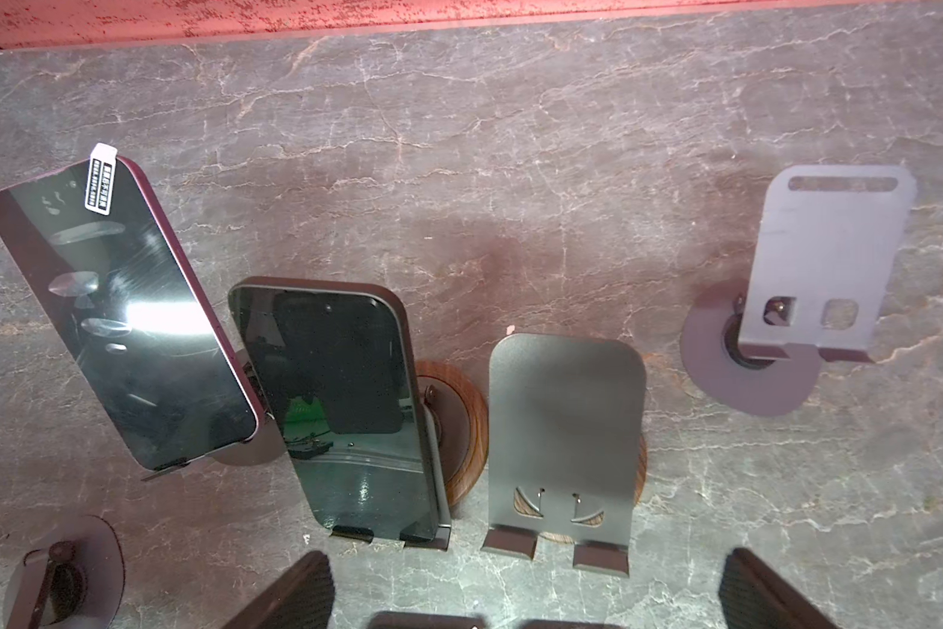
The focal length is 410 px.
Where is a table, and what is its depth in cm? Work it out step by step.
Position in the image: (575, 150)
Edges: (527, 26), (527, 618)
Apparent span = 618 − 26 = 592 px
True span ≈ 43.7 cm
Depth = focal length × true span / apparent span = 410 × 43.7 / 592 = 30.3 cm
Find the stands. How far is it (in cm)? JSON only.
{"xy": [565, 431], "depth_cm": 18.1}
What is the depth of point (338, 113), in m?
0.367
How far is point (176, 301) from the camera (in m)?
0.208
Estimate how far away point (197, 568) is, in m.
0.262
